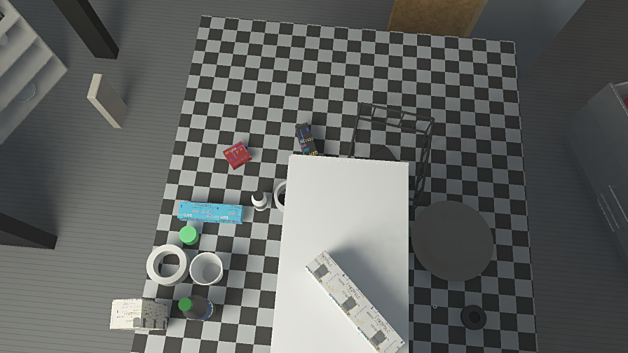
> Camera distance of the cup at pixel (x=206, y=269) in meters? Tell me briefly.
Close to 1.32 meters.
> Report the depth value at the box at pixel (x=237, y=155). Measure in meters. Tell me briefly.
Close to 1.42 meters.
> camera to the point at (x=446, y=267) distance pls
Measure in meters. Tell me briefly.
Around 1.33 meters.
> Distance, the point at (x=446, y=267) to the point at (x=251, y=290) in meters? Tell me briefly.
Somewhere around 0.57 meters.
